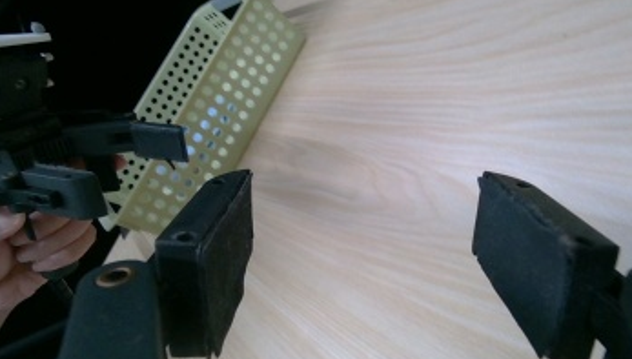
Report the depth value at point [166, 70].
A. 0.356 metres
B. 0.229 metres
C. 0.553 metres

C

Estimate depth: point [170, 146].
A. 0.138 metres
B. 0.256 metres

B

Point [286, 232] is how far from the camera?
A. 0.315 metres
B. 0.205 metres

A

From the camera's point of view, which is nearer: point [509, 226] or point [142, 117]?
A. point [142, 117]
B. point [509, 226]

B

How far from the camera would you say point [510, 2] is?
A. 0.377 metres
B. 0.249 metres

B

Please give distance of point [166, 70] from point [510, 2].
A. 0.247 metres
B. 0.838 metres
C. 0.134 metres
D. 0.455 metres

D

Give me the range from the camera to point [620, 214].
A. 0.222 metres
B. 0.156 metres

B

